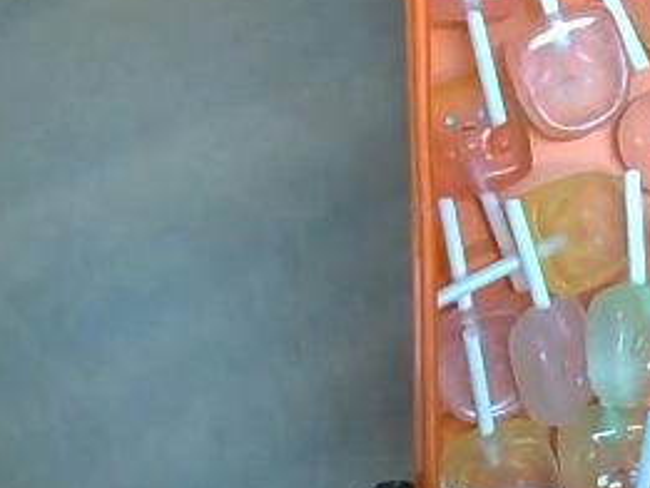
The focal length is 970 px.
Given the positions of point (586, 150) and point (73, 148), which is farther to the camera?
point (73, 148)

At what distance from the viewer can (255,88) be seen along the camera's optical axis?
0.190m

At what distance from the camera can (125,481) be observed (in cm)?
19.7

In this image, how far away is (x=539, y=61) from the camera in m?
0.173

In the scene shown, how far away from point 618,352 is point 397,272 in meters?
0.045

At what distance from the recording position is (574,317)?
17.3 cm

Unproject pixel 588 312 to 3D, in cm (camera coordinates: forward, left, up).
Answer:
(17.2, -4.8, -1.2)

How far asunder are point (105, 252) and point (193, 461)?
0.144ft

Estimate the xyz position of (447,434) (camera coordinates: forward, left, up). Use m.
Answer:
(0.179, -0.023, -0.036)

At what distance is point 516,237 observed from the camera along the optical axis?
0.572ft

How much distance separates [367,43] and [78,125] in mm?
56

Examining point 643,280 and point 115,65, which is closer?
point 643,280

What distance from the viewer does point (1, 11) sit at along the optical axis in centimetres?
19.5

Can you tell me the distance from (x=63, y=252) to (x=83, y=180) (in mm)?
14

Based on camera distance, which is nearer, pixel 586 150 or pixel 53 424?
pixel 586 150

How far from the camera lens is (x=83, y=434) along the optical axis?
197 mm

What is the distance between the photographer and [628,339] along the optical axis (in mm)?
171

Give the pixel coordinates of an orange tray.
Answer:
[409, 118]
